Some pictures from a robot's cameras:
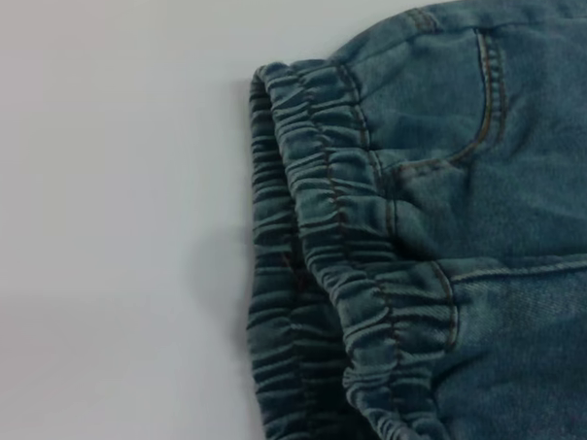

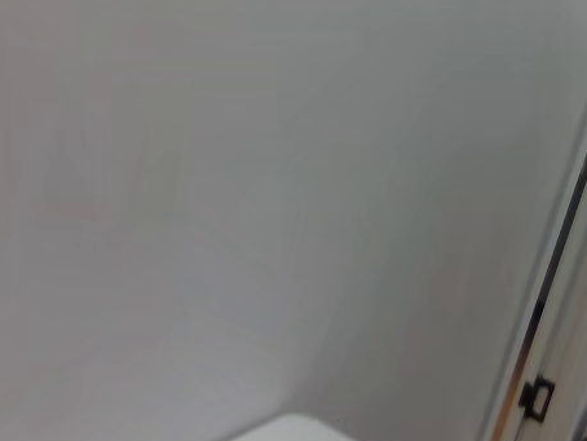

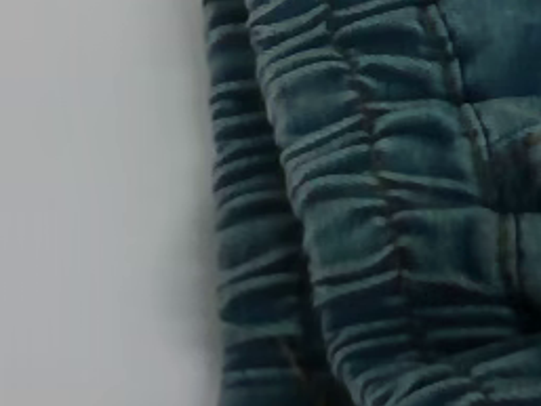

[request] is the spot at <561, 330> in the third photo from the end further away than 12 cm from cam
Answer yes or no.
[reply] yes
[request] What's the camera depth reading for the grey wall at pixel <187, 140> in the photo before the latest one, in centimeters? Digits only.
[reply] 49.8
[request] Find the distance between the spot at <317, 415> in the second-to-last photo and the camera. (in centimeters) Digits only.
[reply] 75.5
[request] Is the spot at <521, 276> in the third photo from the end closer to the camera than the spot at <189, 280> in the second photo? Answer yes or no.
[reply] yes
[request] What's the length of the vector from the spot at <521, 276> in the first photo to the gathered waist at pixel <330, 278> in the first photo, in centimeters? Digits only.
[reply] 7.7
